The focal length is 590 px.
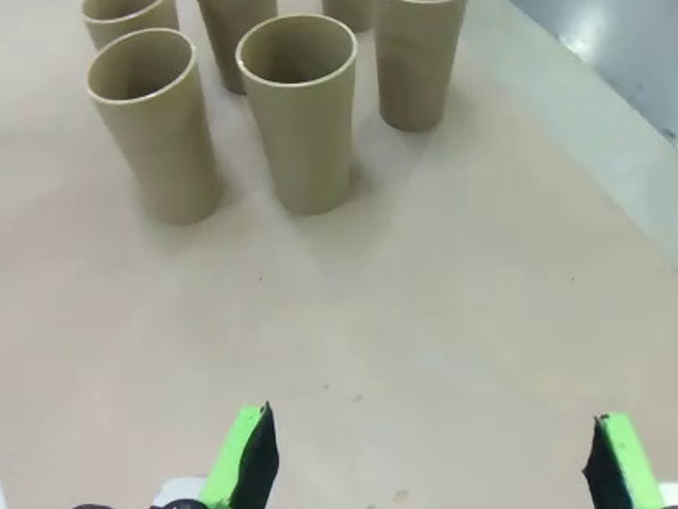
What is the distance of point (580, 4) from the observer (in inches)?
84.55

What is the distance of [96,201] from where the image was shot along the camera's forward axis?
54.3 cm

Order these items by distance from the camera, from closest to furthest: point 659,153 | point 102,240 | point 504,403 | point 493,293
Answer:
point 504,403
point 493,293
point 102,240
point 659,153

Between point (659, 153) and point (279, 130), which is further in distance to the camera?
point (659, 153)

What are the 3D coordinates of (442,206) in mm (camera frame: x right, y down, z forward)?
(92, -43, 518)

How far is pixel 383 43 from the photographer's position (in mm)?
492

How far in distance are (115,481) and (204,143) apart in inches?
10.71

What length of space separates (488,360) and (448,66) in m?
0.266

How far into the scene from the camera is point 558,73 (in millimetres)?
1900

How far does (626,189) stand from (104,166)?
4.999 feet

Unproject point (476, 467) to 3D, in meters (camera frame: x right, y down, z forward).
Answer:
(0.096, 0.152, 0.393)

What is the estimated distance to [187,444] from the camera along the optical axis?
412 millimetres

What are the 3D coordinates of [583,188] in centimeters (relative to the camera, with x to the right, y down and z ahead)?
(23.2, -6.3, 52.3)

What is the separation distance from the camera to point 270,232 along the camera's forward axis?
51.2 cm

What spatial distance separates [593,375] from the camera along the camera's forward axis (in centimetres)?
42.3

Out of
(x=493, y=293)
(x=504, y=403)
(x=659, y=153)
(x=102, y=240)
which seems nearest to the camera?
(x=504, y=403)

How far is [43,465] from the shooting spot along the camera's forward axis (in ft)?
1.325

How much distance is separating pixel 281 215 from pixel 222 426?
0.194 metres

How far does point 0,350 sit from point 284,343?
0.259 m

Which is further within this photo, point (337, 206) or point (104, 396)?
point (337, 206)

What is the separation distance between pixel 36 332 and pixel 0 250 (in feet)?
0.365

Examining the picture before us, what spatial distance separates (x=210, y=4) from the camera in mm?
509

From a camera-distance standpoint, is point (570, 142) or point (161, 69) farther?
point (570, 142)
